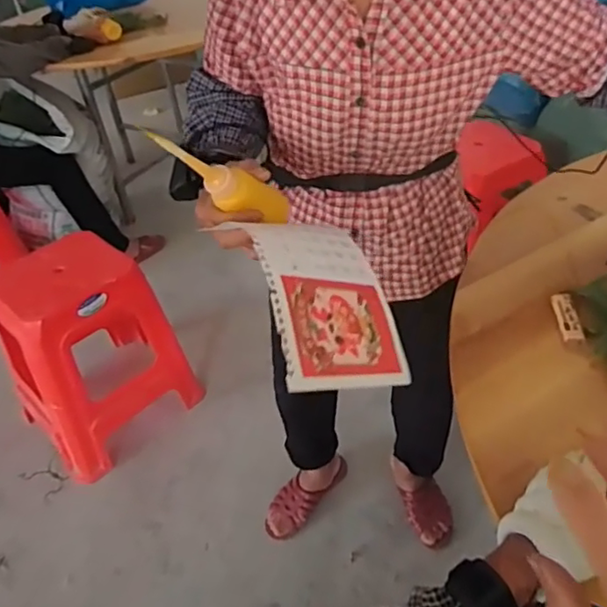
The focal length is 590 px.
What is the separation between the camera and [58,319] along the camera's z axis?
131.1 centimetres

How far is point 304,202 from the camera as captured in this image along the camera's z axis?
32.17 inches

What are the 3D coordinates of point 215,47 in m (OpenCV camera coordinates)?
(-0.107, -0.311, 0.694)

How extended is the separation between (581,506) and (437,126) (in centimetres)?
55.4

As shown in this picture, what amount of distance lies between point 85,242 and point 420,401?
0.855 m

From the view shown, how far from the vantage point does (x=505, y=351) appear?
2.160ft

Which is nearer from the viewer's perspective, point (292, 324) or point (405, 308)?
point (292, 324)

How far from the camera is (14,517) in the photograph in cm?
141.2

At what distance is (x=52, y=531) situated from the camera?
139.8cm

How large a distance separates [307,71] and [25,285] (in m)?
0.944

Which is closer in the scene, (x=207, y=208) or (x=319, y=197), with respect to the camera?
(x=207, y=208)

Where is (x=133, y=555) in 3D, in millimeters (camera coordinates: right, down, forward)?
(-360, 532, 1333)

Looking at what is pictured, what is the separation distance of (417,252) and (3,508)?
3.818 feet

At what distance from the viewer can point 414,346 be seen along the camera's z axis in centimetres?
123.2

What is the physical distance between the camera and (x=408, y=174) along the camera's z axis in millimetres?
768

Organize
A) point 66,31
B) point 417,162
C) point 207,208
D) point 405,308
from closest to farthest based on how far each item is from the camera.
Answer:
1. point 207,208
2. point 417,162
3. point 405,308
4. point 66,31

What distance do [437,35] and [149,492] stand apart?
1228 millimetres

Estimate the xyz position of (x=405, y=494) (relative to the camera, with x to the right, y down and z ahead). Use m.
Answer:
(0.228, 0.421, 1.335)

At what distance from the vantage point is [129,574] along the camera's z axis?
1.303 m

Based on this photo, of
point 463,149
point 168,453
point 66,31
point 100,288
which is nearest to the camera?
point 100,288

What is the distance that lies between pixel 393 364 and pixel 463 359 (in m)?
0.156

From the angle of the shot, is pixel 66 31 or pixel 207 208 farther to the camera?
pixel 66 31

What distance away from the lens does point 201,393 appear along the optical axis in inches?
67.37
